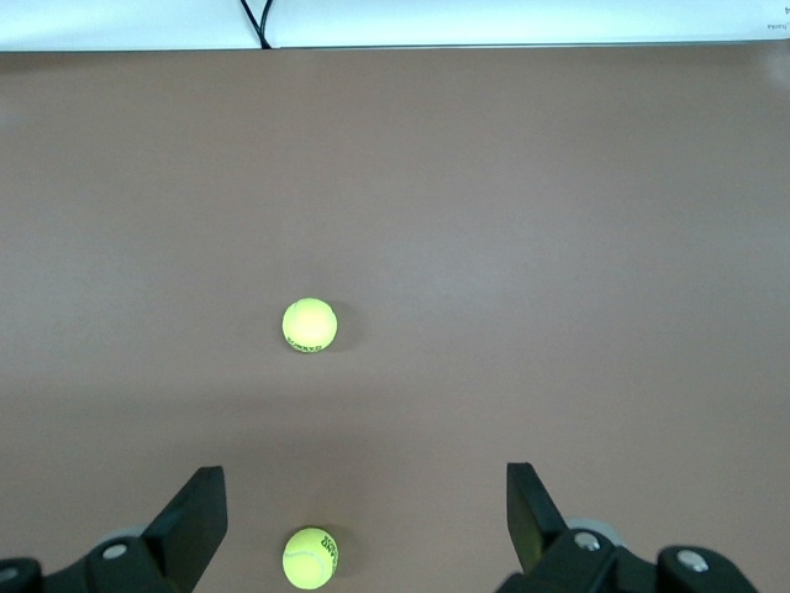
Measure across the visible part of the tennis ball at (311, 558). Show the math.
Real size ≈ 6.5 cm
Edge pixels: (283, 558), (337, 558)
Size in the image = 337 - 283 = 54 px
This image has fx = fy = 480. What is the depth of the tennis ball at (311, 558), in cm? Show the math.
Depth = focal length * real size / size in the image = 480 * 6.5 / 54 = 57.8 cm
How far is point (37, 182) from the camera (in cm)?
63.6
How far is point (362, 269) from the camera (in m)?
0.638
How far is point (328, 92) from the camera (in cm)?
64.8
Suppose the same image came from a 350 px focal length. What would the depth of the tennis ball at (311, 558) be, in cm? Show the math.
Depth = focal length * real size / size in the image = 350 * 6.5 / 54 = 42.1 cm
